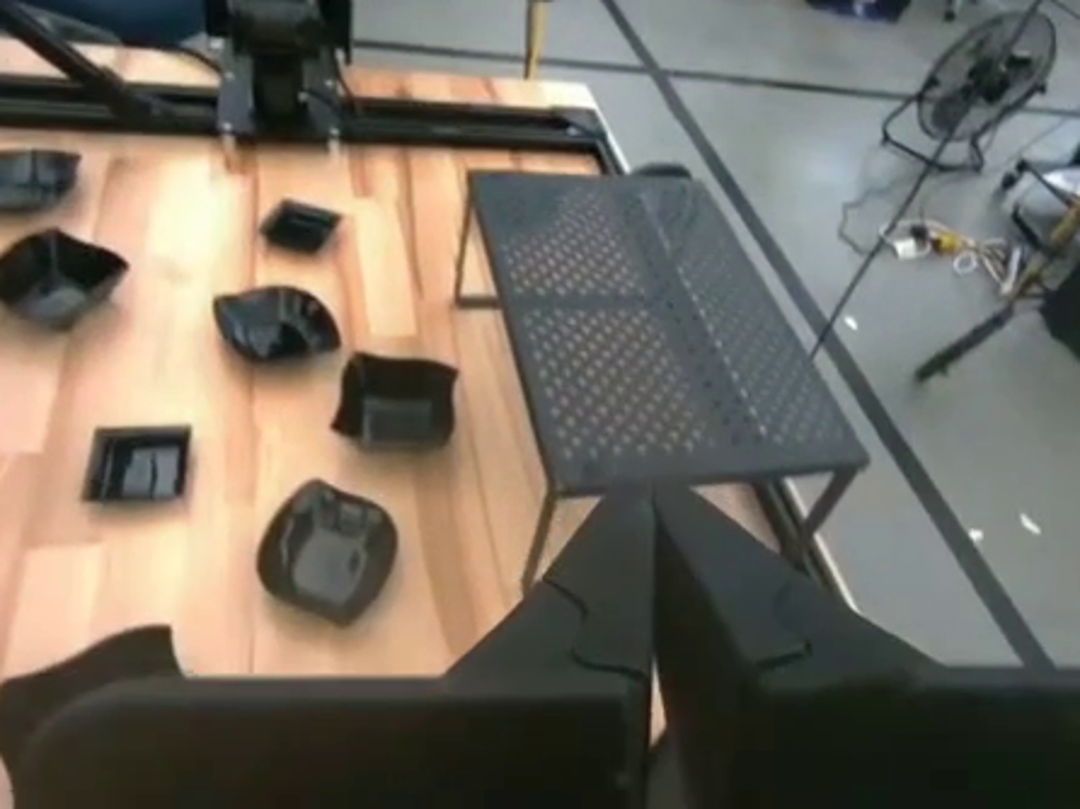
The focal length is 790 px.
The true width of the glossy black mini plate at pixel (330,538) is 8.1 cm.
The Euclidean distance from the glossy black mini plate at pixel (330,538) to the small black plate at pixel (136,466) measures 15.1 cm.
